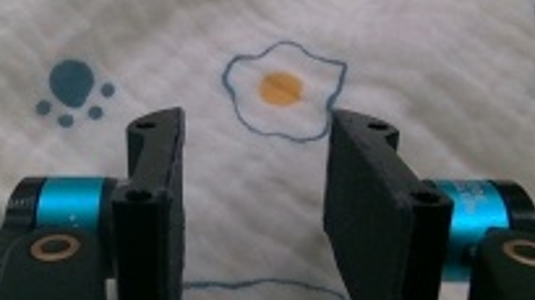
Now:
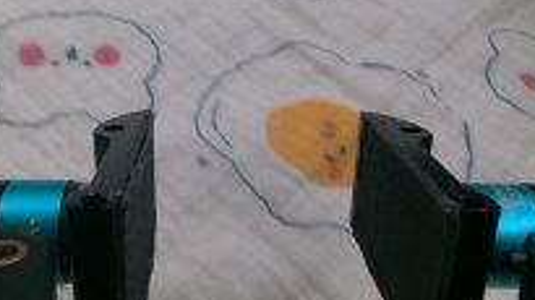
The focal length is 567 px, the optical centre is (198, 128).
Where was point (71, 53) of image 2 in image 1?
out of view
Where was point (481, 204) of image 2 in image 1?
on the gripper
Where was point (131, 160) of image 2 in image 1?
on the gripper
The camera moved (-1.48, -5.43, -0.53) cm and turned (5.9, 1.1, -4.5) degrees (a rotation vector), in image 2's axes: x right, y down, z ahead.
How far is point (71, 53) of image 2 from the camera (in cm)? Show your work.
Same point in image 1: out of view, so can't triangulate
Depth by eye ≈ 18.7 cm
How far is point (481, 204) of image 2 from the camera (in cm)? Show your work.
Same point in image 1: it moves with the camera, so can't triangulate
Depth by eye ≈ 7.2 cm
